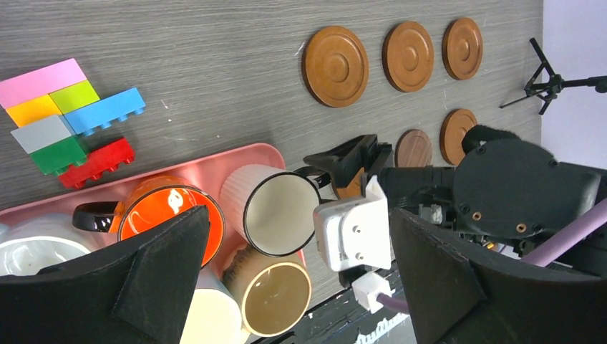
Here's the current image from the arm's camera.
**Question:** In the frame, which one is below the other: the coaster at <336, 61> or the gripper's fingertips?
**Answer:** In the frame, the gripper's fingertips are below the coaster at <336, 61>.

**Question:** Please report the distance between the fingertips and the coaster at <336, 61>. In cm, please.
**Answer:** Looks like 33.8 cm.

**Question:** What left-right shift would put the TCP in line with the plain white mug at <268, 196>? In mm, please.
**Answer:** Looks like 35 mm left.

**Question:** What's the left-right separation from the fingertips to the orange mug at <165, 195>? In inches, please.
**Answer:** For the orange mug at <165, 195>: 4.6 in left.

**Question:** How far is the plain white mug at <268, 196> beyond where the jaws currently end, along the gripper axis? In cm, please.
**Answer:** 11.3 cm ahead.

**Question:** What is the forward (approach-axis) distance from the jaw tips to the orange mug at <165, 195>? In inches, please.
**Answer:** Roughly 2.9 in ahead of the tips.

